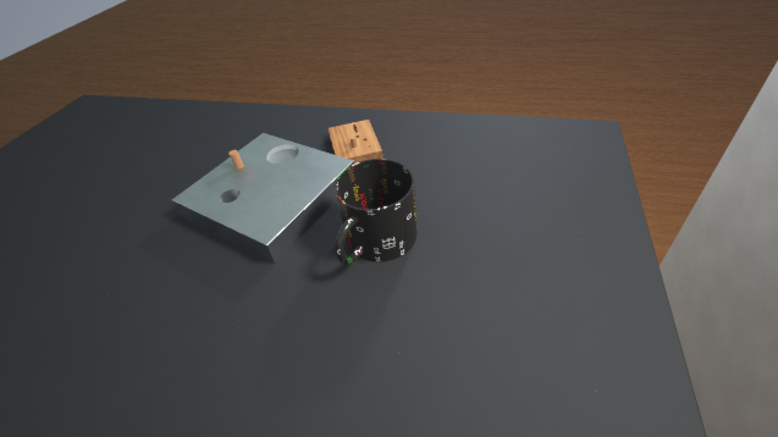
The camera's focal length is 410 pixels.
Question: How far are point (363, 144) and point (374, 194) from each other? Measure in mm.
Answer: Roughly 140 mm.

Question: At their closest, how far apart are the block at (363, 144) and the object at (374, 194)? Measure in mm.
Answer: Roughly 109 mm.

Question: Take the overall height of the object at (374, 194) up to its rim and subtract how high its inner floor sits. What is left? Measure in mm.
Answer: Roughly 87 mm.

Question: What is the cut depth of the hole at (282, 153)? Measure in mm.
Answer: Roughly 8 mm.

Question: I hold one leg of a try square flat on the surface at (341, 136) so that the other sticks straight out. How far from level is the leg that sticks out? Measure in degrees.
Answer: Roughly 90°.

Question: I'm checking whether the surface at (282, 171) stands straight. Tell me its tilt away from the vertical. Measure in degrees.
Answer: Roughly 90°.

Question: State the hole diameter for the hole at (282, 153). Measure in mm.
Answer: Roughly 50 mm.

